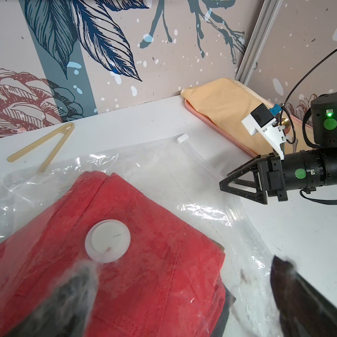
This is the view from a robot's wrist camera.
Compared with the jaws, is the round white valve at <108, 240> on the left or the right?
left

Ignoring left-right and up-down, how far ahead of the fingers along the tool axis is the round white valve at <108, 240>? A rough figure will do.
about 11cm

